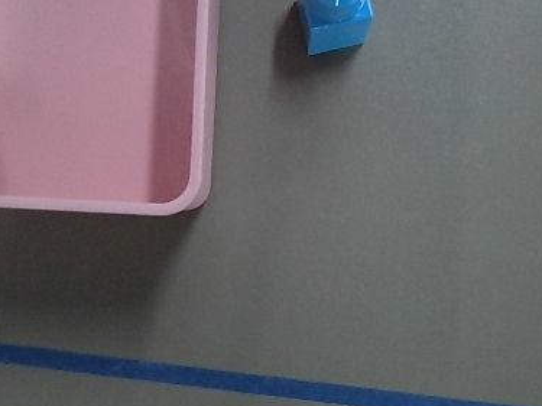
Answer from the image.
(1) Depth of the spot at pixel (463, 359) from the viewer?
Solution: 334 mm.
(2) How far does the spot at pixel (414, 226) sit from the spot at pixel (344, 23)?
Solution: 107 mm.
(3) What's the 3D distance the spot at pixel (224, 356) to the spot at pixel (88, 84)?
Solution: 156 mm.
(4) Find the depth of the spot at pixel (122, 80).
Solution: 350 mm.
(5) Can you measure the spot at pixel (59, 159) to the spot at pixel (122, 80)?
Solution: 52 mm.
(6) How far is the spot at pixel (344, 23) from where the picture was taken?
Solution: 318 mm.
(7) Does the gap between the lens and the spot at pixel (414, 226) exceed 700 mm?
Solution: No.
